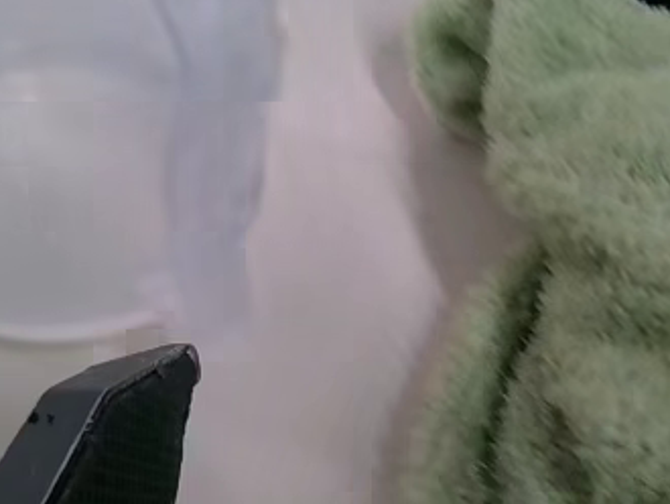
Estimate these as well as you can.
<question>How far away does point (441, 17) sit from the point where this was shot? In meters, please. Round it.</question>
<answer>0.21</answer>
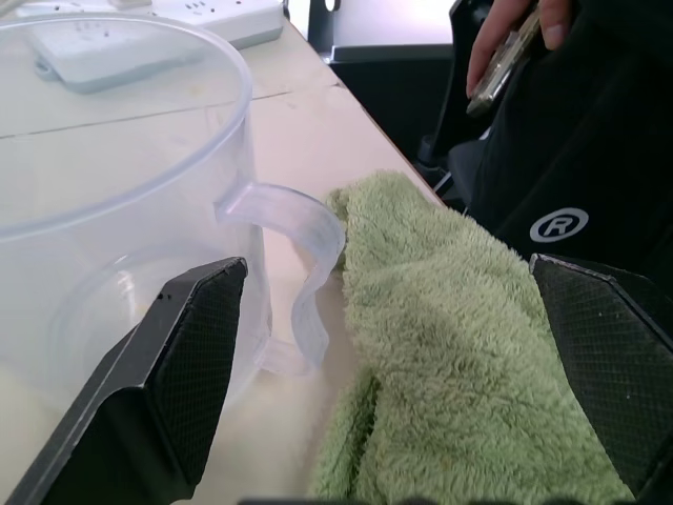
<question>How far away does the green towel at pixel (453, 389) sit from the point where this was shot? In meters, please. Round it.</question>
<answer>0.12</answer>
